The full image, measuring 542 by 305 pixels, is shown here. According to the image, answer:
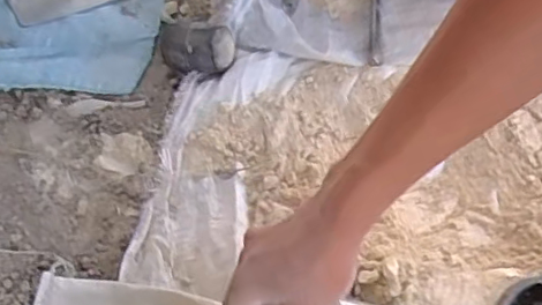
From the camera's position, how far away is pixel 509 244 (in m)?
0.75

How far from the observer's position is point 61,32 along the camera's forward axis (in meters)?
0.97

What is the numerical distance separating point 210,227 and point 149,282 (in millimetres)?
97

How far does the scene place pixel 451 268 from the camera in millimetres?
721

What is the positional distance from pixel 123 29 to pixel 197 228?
38.7cm

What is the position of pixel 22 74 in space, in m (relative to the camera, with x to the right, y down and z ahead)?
(-0.347, -0.108, 0.899)

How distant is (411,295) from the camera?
0.69 m

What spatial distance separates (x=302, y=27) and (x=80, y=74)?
0.33 metres

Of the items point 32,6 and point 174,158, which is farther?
point 32,6

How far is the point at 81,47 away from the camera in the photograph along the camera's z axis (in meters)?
0.95

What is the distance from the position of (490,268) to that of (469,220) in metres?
0.07

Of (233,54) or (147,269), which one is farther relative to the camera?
(233,54)

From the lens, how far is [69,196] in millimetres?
793

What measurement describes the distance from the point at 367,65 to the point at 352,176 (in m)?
0.60

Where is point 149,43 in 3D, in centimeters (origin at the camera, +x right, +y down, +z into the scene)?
(-18.3, -16.3, 97.1)

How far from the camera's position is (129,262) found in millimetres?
737

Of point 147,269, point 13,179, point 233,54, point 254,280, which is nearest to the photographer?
point 254,280

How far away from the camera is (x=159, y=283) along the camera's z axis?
71.6 cm

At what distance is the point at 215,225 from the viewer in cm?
75.9

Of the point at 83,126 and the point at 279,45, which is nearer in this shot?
the point at 83,126

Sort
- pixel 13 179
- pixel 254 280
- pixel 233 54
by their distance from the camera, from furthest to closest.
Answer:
pixel 233 54 → pixel 13 179 → pixel 254 280

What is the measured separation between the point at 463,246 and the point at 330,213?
0.43 metres

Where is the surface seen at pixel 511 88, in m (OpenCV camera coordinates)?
(0.121, -0.032, 0.324)
